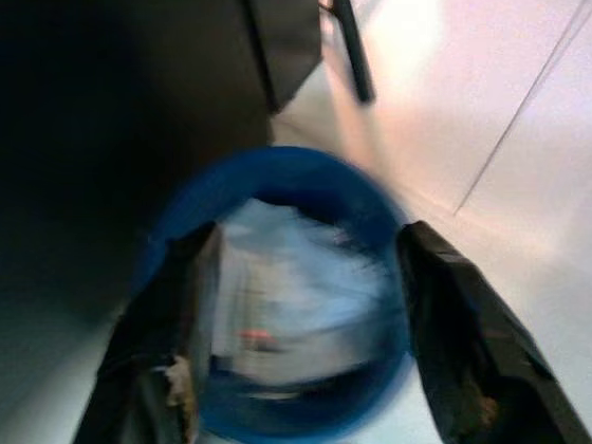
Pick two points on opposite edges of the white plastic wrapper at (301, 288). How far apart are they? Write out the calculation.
Actual size ≈ 19.9 cm
Endpoints: (294, 386), (307, 218)
Apparent size = sqrt((307 - 294)^2 + (386 - 218)^2) = 169 px
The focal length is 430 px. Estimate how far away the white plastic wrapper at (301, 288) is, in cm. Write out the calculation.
Depth = focal length * actual size / apparent size = 430 * 19.9 / 169 = 50.6 cm
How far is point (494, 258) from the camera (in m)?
0.661
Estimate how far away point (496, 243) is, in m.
0.669
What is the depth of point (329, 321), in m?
0.513
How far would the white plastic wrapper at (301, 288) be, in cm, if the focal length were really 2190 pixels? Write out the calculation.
Depth = focal length * actual size / apparent size = 2190 * 19.9 / 169 = 257.9 cm
